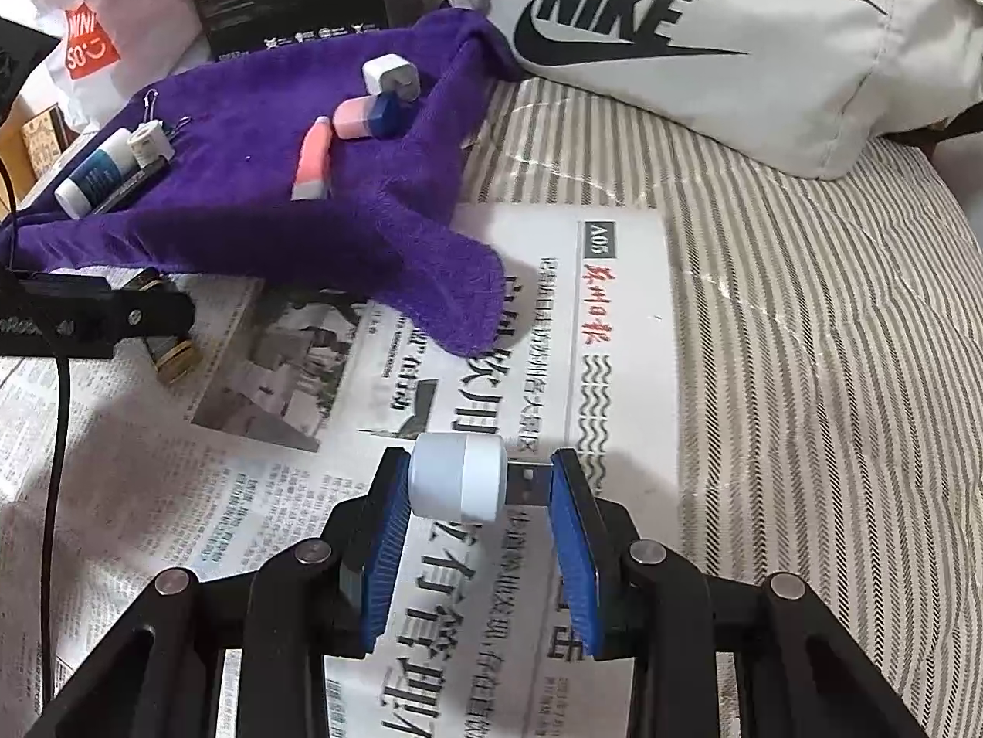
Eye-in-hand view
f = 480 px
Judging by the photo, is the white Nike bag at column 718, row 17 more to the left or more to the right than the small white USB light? right
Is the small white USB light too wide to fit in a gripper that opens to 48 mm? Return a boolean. false
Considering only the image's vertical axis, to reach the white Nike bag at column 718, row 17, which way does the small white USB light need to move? up
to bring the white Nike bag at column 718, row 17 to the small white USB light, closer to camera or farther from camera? closer
